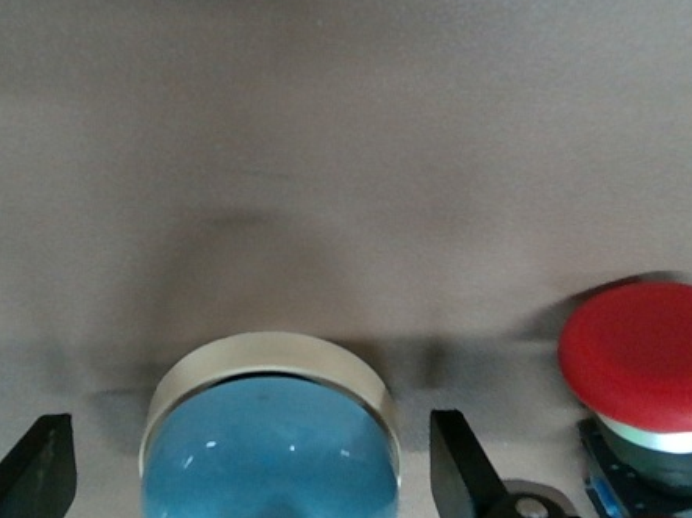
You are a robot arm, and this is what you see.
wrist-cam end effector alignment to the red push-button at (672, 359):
8.3 centimeters to the right, 3.5 centimeters up.
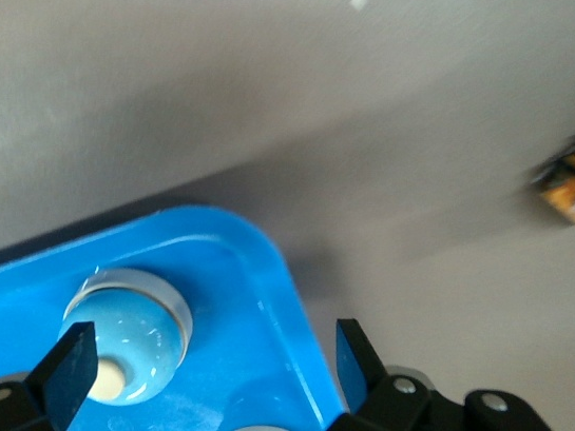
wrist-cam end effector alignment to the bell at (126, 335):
4.1 centimeters to the left, 1.1 centimeters down.
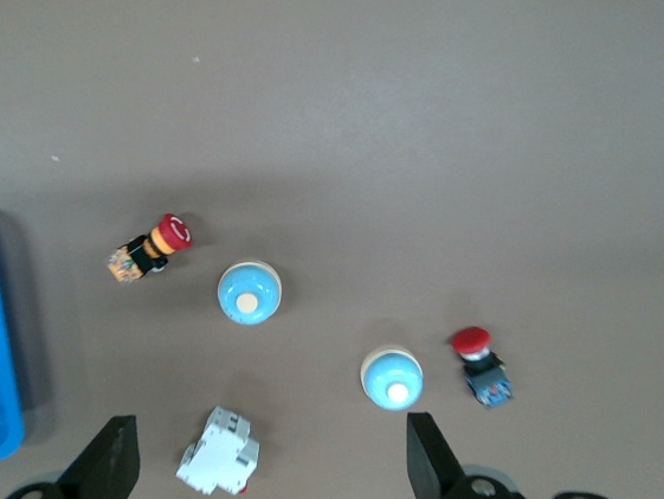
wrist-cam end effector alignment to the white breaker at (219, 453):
7.2 centimeters to the left, 18.1 centimeters down.
